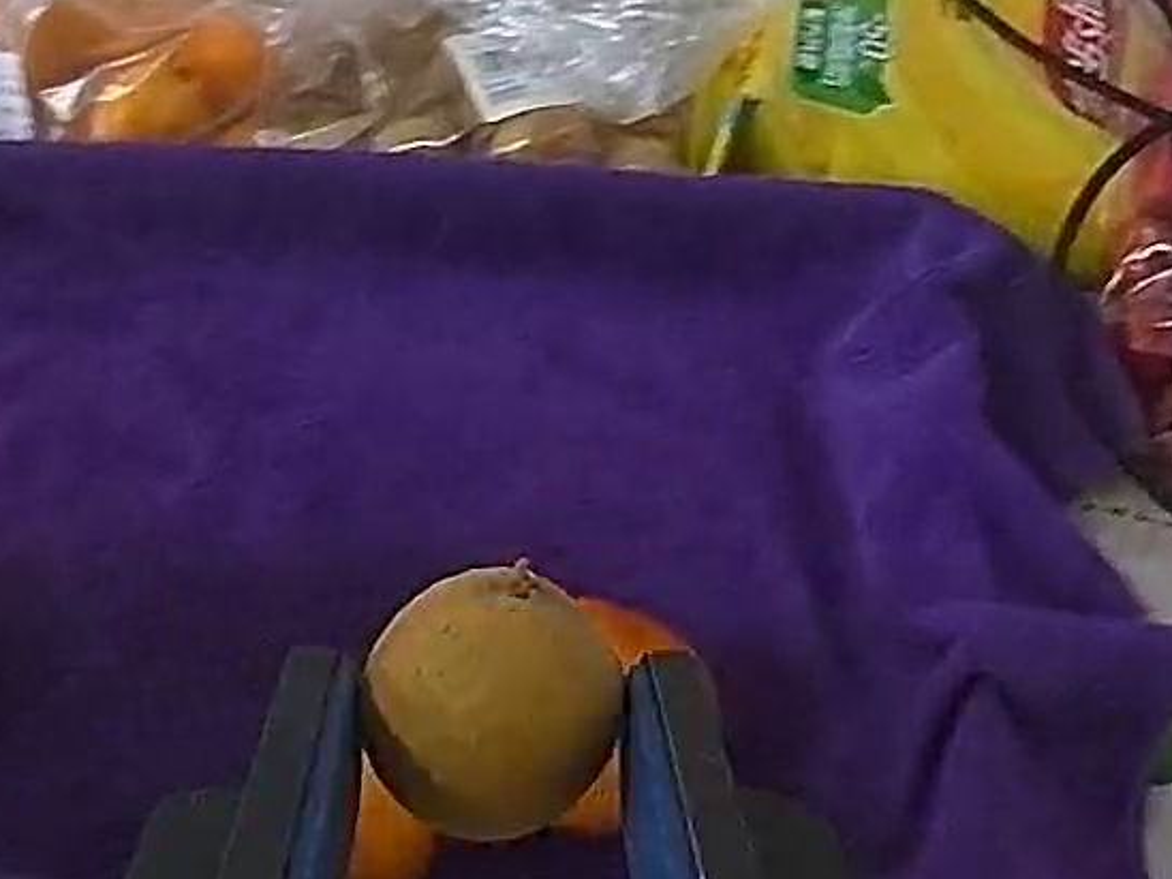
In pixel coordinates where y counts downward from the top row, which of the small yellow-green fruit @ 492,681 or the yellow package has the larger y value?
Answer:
The small yellow-green fruit
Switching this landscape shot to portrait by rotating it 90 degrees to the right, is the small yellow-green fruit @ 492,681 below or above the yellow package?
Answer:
Above
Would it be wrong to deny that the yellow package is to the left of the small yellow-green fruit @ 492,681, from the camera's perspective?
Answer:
No
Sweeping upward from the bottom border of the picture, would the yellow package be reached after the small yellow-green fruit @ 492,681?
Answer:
Yes
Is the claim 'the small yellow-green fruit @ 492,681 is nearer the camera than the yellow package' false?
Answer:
No
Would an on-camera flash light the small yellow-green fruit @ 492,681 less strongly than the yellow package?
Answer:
No
